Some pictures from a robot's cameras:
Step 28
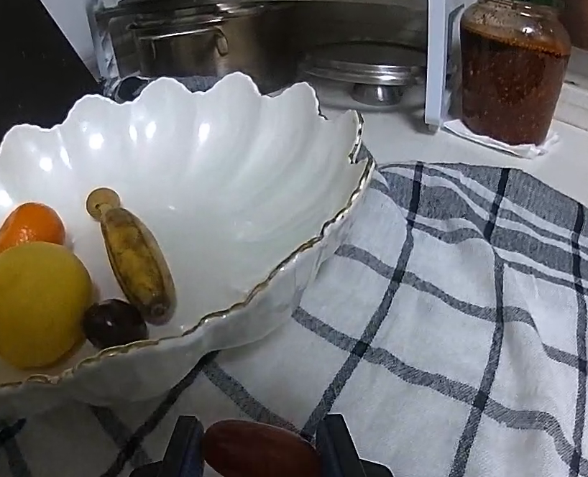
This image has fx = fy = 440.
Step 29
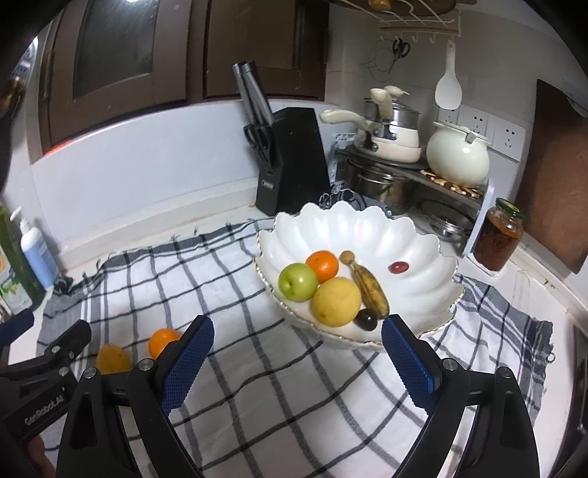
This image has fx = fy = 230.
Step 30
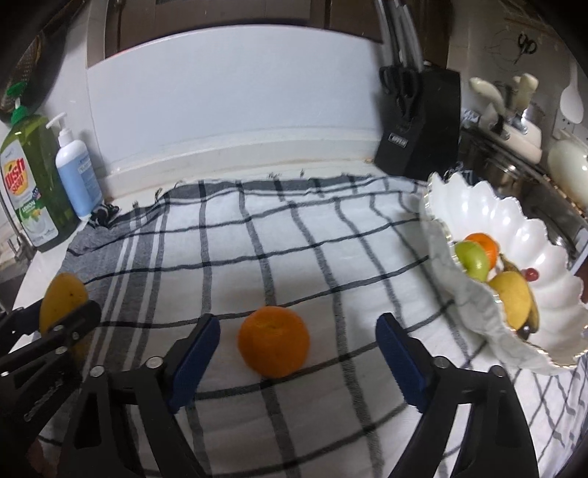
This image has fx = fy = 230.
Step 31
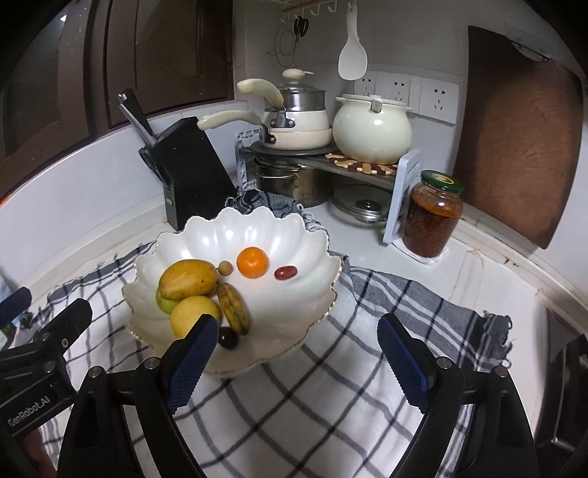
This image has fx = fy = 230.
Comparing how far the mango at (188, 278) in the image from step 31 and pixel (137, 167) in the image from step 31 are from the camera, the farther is pixel (137, 167) in the image from step 31.
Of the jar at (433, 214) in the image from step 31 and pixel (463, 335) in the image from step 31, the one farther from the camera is the jar at (433, 214) in the image from step 31.
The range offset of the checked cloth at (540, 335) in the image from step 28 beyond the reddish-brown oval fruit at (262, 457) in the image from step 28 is 9 cm.
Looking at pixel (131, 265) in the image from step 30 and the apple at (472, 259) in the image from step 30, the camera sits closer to the apple at (472, 259) in the image from step 30.
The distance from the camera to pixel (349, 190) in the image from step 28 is 20 cm.
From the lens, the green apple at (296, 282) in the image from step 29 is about 26 cm away.
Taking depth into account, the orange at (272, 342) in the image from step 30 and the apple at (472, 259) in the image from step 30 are 17 cm apart.
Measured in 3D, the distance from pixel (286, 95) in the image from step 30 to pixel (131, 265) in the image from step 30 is 33 cm.
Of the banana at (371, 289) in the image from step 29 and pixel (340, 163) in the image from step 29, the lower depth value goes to the banana at (371, 289) in the image from step 29.
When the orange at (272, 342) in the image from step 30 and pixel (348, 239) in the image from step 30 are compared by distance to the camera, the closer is the orange at (272, 342) in the image from step 30.
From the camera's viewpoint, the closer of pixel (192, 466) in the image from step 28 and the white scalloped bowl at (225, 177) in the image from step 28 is pixel (192, 466) in the image from step 28.
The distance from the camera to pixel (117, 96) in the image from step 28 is 41 cm.
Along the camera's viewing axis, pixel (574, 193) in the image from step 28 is 31 cm out.
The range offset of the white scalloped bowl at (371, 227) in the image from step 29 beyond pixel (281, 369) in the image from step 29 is 17 cm.
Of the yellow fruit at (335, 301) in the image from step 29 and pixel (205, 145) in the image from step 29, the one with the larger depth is pixel (205, 145) in the image from step 29.
